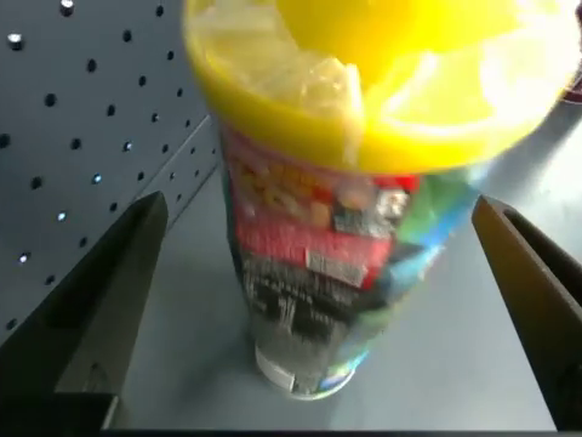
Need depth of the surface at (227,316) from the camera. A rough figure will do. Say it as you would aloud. twenty-five centimetres
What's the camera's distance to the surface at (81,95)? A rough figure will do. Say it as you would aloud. eighteen centimetres
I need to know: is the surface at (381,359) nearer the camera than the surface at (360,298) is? no
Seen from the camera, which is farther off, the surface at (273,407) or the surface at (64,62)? the surface at (273,407)
